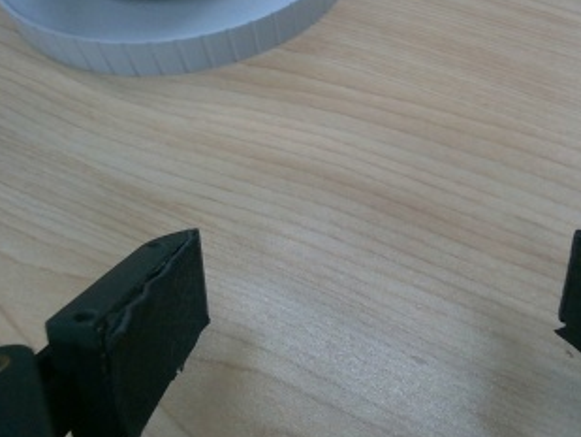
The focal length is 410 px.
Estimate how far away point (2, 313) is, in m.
0.115
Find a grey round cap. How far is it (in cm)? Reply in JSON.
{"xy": [113, 34], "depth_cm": 15.9}
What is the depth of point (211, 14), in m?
0.167
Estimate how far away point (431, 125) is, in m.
0.153
